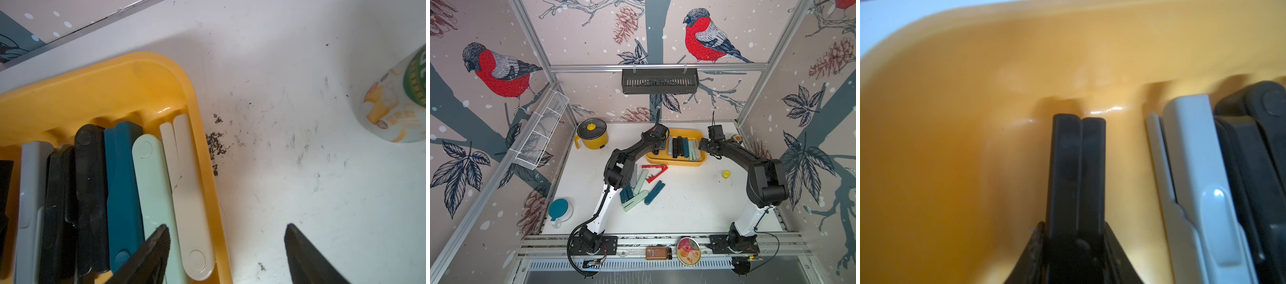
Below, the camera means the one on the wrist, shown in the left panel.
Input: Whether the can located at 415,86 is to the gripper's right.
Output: Yes
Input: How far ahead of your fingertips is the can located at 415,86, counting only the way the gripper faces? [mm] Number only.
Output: 51
